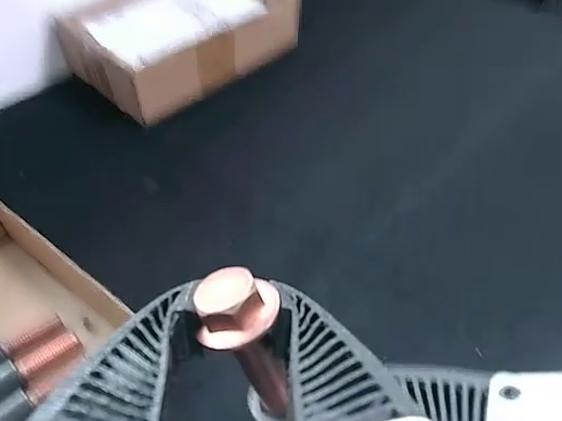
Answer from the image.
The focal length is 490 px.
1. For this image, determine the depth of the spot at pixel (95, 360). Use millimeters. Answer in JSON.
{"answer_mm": 96}
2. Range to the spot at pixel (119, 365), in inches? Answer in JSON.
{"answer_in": 3.7}
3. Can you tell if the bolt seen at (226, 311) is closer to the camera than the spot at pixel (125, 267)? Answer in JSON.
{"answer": true}
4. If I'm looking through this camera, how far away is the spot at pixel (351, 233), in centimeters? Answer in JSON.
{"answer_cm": 34.2}
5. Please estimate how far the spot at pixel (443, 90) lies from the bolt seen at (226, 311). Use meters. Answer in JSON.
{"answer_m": 0.398}
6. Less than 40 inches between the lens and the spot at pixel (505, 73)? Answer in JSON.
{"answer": true}
